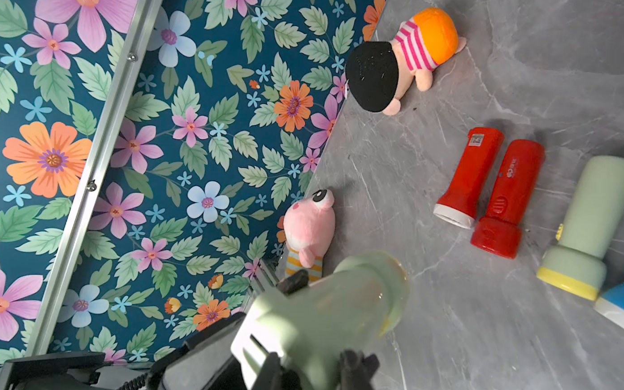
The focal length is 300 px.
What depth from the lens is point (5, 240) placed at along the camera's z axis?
458mm

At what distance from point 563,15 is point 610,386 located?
0.365 meters

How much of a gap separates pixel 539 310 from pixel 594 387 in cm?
6.6

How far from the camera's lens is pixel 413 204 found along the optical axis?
0.451 metres

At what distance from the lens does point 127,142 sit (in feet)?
1.683

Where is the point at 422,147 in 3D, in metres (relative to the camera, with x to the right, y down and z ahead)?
(0.167, -0.067, 0.463)

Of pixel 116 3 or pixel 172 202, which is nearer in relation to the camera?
pixel 116 3

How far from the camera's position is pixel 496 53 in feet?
1.351

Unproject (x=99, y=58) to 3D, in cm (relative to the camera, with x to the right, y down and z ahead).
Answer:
(-32.3, -19.3, 45.0)

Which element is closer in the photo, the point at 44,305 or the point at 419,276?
the point at 419,276

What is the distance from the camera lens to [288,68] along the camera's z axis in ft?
2.039

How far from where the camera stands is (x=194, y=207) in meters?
0.614

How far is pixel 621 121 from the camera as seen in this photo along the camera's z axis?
300 mm

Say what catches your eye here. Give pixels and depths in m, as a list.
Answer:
- doll (400,60): 0.454 m

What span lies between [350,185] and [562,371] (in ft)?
1.182

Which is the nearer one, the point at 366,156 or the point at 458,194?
the point at 458,194

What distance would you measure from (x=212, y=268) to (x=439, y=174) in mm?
510

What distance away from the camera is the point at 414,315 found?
40.9cm
